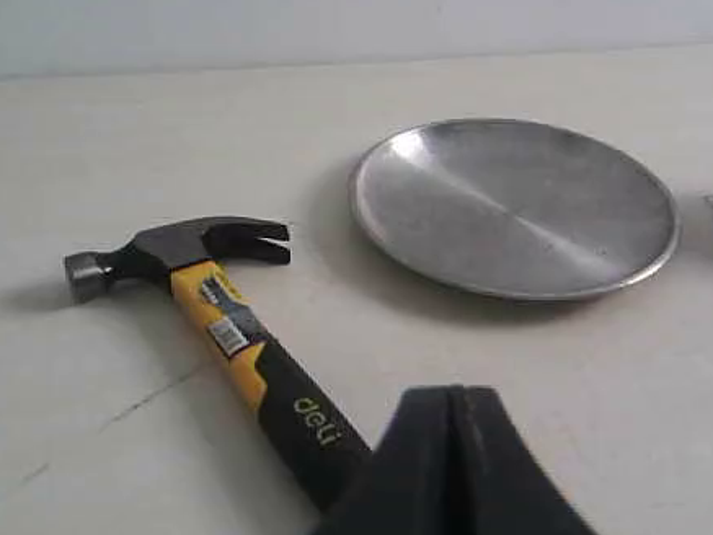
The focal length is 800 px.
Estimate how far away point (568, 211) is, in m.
0.506
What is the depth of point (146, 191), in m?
0.499
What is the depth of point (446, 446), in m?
0.097
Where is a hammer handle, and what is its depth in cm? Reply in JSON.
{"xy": [322, 447], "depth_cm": 31.4}
